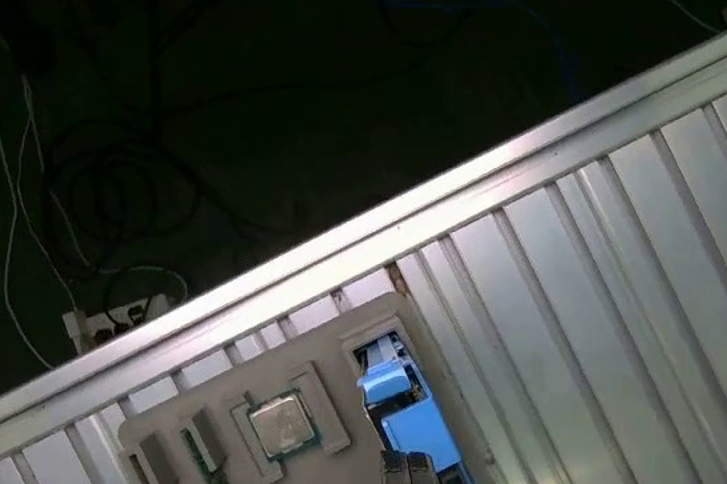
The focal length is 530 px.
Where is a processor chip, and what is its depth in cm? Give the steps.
Location: (282, 424)
Opposite edges: (270, 401), (294, 449)
Size in pixels = √((294 - 270)² + (449 - 401)²) = 54 px
True size ≈ 3.4 cm
Distance = focal length × true size / size in pixels = 530 × 3.4 / 54 = 33.4 cm
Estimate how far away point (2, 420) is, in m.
0.347
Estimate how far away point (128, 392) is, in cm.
34.8
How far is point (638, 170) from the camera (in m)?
0.354
